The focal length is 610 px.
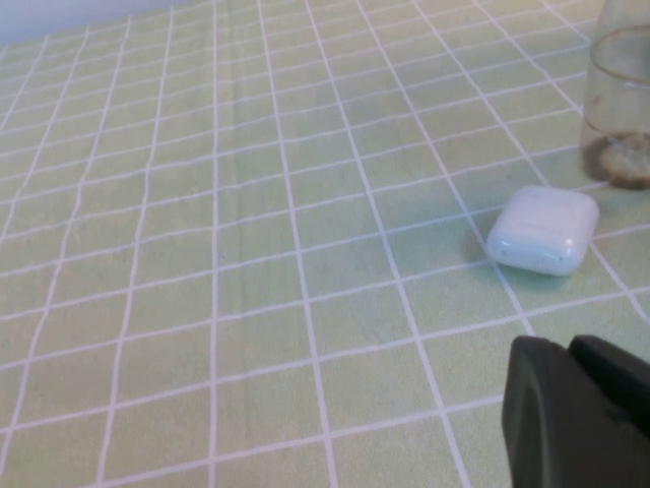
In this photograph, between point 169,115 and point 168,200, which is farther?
point 169,115

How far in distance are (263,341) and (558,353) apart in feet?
0.684

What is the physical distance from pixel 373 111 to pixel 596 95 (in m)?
0.160

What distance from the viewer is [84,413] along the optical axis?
0.285 metres

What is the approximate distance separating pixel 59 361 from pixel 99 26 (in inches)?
19.62

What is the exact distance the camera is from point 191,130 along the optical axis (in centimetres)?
46.9

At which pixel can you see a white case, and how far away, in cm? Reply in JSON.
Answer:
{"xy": [544, 229], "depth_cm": 28.8}

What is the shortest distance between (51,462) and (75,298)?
104 mm

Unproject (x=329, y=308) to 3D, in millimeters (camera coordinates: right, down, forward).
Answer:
(4, 28, 305)

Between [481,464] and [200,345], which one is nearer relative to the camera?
[481,464]

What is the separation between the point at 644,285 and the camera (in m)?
0.279

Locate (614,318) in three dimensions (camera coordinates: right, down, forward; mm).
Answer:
(128, 29, 269)

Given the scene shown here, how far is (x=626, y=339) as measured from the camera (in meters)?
0.260

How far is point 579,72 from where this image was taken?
42.6 centimetres

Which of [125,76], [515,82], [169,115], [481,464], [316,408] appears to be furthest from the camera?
[125,76]

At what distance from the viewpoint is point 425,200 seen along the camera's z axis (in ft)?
1.160

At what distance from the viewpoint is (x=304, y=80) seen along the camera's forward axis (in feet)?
1.629

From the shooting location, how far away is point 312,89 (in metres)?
0.482
